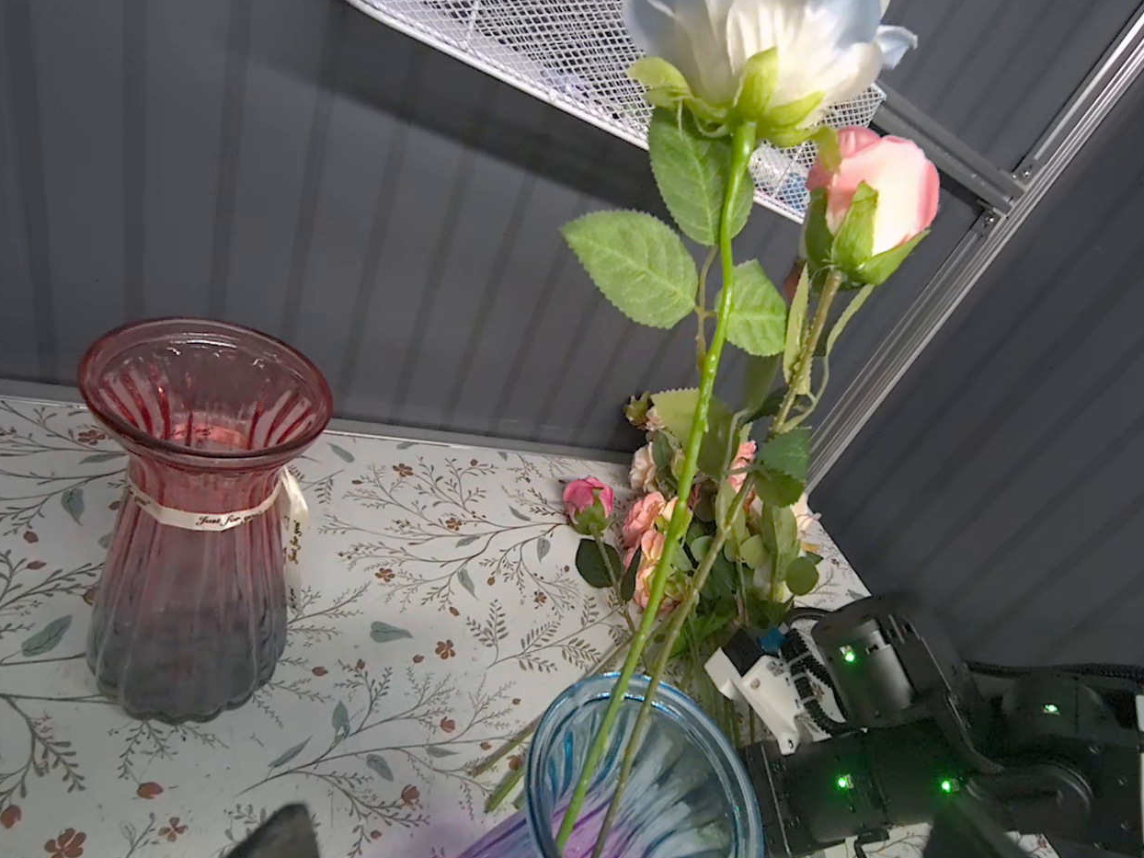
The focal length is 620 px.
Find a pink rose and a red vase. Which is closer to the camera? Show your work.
Pink rose: at (881, 162), depth ≈ 25.3 cm
Red vase: at (207, 395), depth ≈ 32.3 cm
Compare the depths: 25.3 < 32.3
Closer to the camera: pink rose
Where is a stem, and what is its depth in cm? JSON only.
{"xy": [740, 185], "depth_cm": 22.9}
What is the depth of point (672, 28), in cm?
20.4
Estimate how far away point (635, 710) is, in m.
0.272
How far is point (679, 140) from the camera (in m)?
0.222
